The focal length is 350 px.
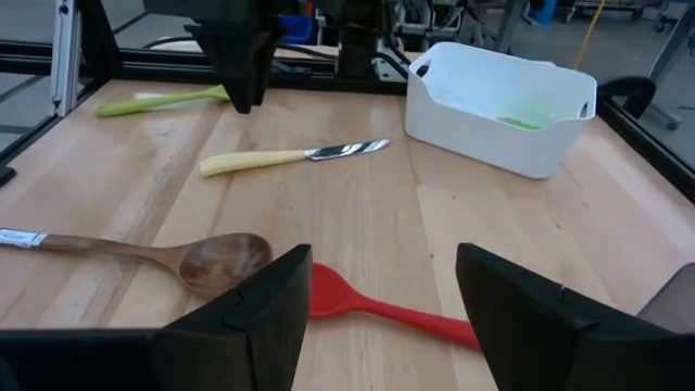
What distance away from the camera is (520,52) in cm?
304.6

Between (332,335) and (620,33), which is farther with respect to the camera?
(620,33)

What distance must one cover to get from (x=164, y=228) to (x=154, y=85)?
11.67 inches

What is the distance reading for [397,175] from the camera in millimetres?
381

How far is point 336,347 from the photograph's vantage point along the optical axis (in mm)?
237

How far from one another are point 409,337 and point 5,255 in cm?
31.8

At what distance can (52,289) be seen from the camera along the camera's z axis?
0.835ft

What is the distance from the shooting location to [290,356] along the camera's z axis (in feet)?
0.271

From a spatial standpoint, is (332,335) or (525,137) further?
(525,137)

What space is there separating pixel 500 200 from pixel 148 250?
1.070 feet

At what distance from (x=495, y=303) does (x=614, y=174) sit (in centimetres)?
42.9

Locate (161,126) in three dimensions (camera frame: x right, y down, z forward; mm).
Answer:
(-230, -86, 426)

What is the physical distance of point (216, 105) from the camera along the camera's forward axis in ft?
1.542

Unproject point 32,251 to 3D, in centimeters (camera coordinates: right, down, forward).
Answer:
(-25.4, 4.3, 27.9)

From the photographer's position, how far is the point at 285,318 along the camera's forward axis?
0.076 metres

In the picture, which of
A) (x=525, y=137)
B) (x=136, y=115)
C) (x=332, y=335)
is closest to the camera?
(x=332, y=335)

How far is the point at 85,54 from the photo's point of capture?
0.475 m
